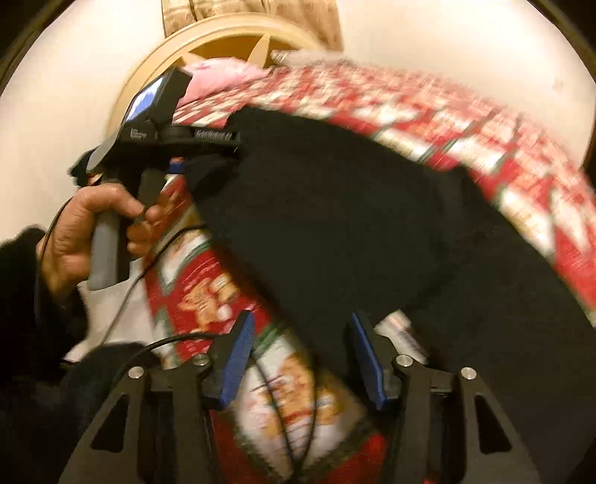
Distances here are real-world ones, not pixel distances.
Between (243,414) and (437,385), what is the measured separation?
11.0cm

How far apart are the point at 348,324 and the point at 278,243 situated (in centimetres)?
7.7

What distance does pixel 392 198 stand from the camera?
170 millimetres

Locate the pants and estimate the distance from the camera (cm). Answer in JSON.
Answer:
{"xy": [354, 231], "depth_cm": 16.2}

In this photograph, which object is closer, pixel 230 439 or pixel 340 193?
pixel 230 439

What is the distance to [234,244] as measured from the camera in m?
0.177

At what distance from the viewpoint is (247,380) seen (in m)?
0.125

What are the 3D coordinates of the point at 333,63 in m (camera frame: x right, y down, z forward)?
(0.238, -1.384, 1.194)

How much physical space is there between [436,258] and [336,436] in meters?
0.128

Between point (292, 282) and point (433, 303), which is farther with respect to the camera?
point (292, 282)

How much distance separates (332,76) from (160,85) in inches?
35.09

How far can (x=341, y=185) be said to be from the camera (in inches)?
7.40

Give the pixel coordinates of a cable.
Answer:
[162, 249]

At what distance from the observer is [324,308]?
0.438 feet

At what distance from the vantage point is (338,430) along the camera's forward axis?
0.098 metres

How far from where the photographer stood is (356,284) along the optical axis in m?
0.140

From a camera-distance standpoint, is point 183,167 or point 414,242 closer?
point 414,242

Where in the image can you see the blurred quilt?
(484, 149)

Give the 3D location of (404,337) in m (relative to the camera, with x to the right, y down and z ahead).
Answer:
(0.060, 0.047, 0.117)

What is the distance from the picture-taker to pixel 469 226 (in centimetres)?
14.5
